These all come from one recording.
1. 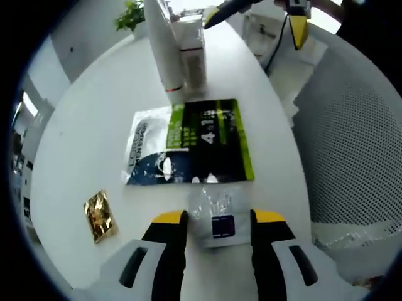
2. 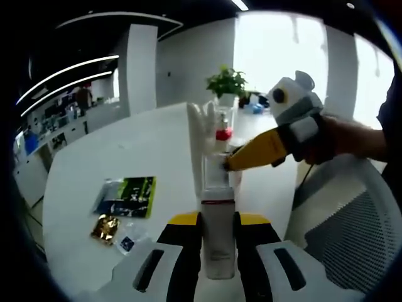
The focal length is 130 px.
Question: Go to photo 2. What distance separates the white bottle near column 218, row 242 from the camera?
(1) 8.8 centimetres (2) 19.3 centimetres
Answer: (1) 8.8 centimetres

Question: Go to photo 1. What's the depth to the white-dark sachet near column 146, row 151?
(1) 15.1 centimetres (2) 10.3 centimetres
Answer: (1) 15.1 centimetres

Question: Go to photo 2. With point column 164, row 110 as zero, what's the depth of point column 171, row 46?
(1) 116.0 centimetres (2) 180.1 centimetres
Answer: (1) 116.0 centimetres

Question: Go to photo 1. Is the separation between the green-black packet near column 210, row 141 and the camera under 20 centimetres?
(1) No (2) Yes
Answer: (2) Yes

